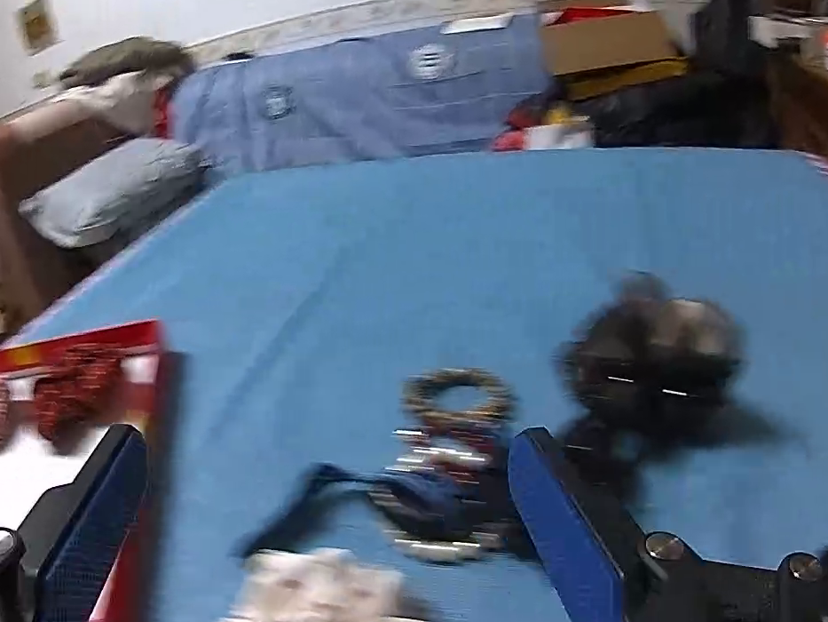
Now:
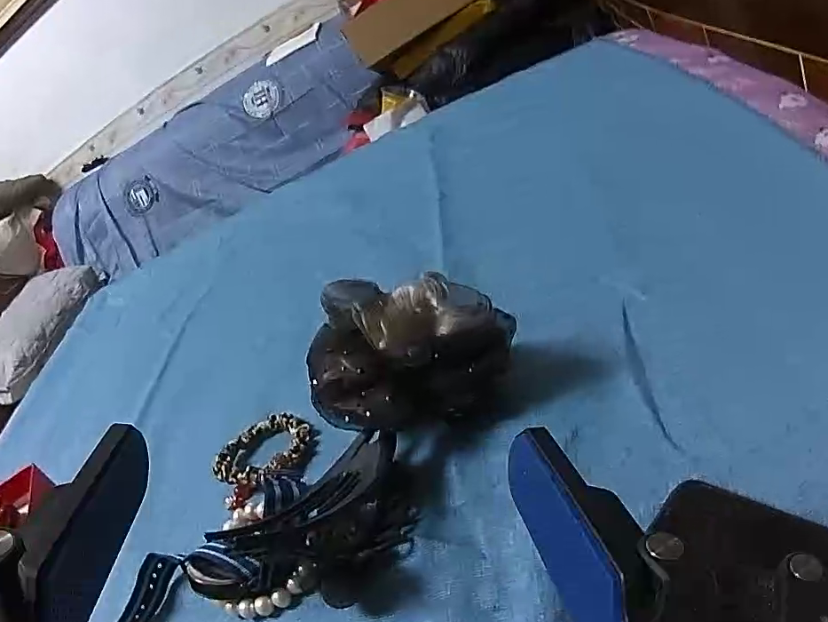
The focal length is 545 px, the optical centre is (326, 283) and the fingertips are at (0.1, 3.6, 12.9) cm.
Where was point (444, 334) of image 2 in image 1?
[704, 354]
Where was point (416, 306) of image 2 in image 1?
[696, 320]
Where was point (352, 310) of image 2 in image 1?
[647, 304]
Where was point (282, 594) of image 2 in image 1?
[465, 545]
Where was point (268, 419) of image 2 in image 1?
[465, 369]
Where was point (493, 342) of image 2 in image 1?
[715, 378]
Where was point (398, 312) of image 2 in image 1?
[685, 319]
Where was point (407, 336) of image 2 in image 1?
[676, 343]
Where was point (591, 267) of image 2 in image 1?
[777, 348]
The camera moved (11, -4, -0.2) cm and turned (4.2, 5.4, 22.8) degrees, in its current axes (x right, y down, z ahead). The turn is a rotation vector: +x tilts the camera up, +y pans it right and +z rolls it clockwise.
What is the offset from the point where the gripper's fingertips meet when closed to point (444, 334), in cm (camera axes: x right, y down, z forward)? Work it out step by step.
Match in image 1: (704, 354)
Lens distortion: too large to triangulate
Depth by eye ≈ 22.3 cm
Right of the camera = (x − centre x) × depth / focal length = (444 − 326) × 22.3 / 545 = 4.8 cm
Down from the camera = (y − centre y) × depth / focal length = (334 − 283) × 22.3 / 545 = 2.1 cm
Offset = (right, down, depth) − fingertips = (4.8, 2.1, 22.3) − (0.1, 3.6, 12.9) = (4.7, -1.5, 9.4) cm
If I closed now, would that point be between the fingertips? no
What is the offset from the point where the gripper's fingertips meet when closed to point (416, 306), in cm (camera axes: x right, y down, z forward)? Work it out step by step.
Match in image 1: (696, 320)
Lens distortion: too large to triangulate
Depth by eye ≈ 22.5 cm
Right of the camera = (x − centre x) × depth / focal length = (416 − 326) × 22.5 / 545 = 3.7 cm
Down from the camera = (y − centre y) × depth / focal length = (306 − 283) × 22.5 / 545 = 0.9 cm
Offset = (right, down, depth) − fingertips = (3.7, 0.9, 22.5) − (0.1, 3.6, 12.9) = (3.6, -2.7, 9.6) cm
If I closed now, would that point be between the fingertips? no
